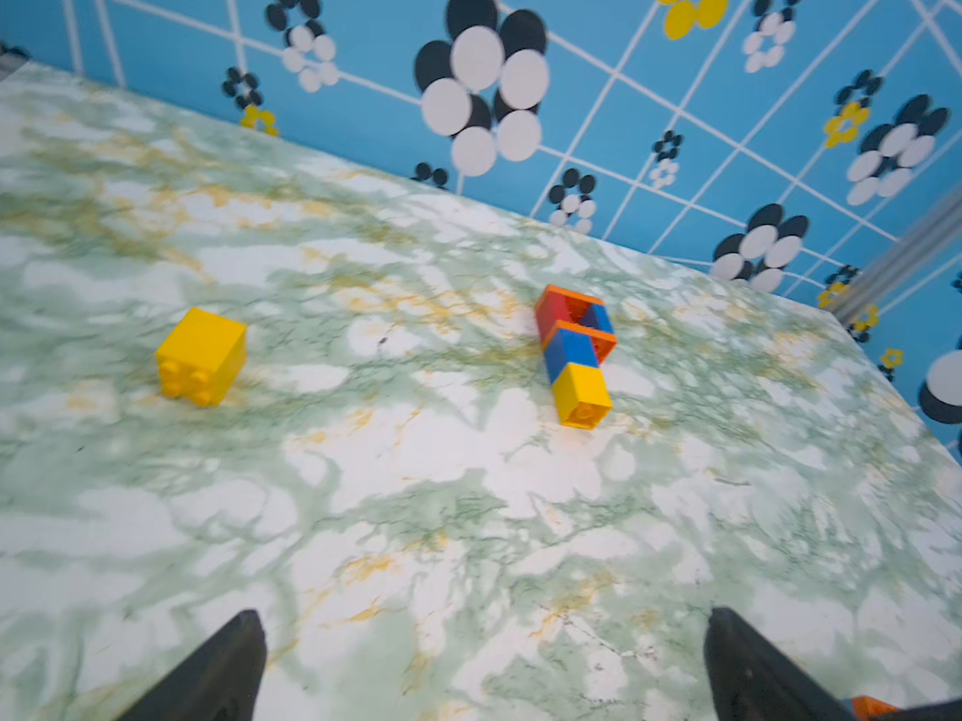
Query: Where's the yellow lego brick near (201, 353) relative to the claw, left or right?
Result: left
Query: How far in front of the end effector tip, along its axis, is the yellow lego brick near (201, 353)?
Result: approx. 0.174 m
